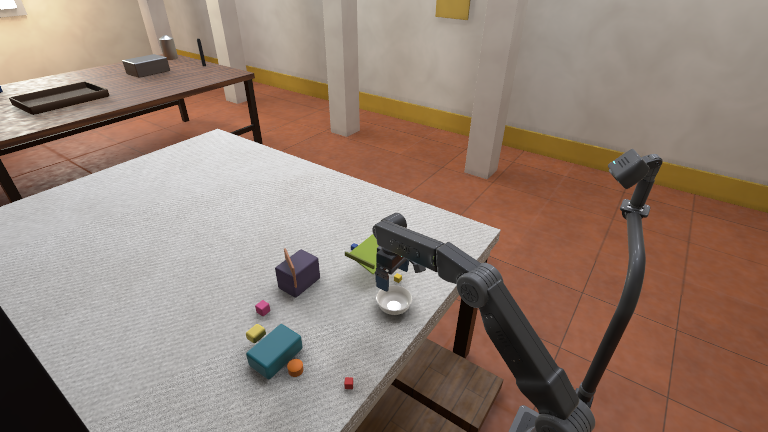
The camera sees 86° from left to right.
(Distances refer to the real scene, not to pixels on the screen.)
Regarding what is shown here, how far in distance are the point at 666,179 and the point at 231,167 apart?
3.739 metres

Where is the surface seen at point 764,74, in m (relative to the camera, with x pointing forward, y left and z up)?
(3.100, -2.863, 1.065)

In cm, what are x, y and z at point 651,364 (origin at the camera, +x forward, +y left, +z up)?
(219.3, -142.4, -79.0)

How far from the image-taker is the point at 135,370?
46.77 inches

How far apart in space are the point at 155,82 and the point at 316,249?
3002 millimetres

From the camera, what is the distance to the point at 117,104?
3.191m

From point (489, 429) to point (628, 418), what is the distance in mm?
671

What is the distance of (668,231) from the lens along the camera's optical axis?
3.211 m

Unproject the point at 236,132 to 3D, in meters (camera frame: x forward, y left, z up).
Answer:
(4.086, 1.463, 0.828)

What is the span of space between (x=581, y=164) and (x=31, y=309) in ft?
14.060

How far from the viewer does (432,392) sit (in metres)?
1.943

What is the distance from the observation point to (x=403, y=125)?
16.376 ft

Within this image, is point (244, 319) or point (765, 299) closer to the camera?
point (244, 319)

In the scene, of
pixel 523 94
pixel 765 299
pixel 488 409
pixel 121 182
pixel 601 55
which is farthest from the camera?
pixel 523 94

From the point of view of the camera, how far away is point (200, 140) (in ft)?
8.346

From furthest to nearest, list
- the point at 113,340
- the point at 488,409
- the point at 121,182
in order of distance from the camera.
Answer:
the point at 121,182, the point at 488,409, the point at 113,340

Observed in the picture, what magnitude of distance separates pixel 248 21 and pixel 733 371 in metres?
6.489

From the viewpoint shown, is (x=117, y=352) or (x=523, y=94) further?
(x=523, y=94)

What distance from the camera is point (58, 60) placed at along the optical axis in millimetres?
6168

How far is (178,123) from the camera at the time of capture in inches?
195.33

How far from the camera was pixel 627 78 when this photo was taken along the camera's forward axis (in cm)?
361.3

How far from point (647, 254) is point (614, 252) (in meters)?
0.230

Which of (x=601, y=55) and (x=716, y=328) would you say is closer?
(x=716, y=328)
